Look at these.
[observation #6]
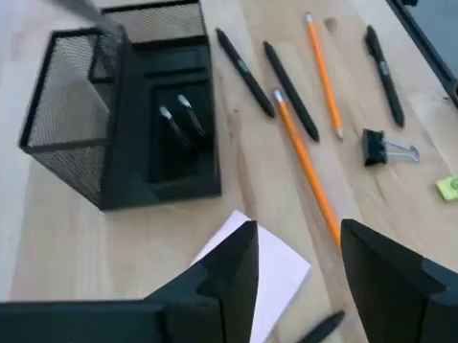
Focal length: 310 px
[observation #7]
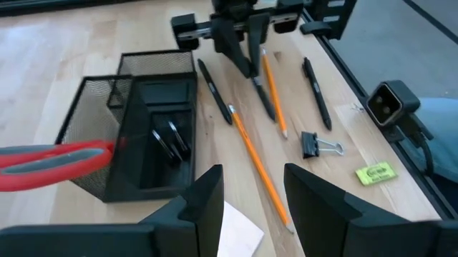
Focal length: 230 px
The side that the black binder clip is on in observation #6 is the right.
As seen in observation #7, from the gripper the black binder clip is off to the right.
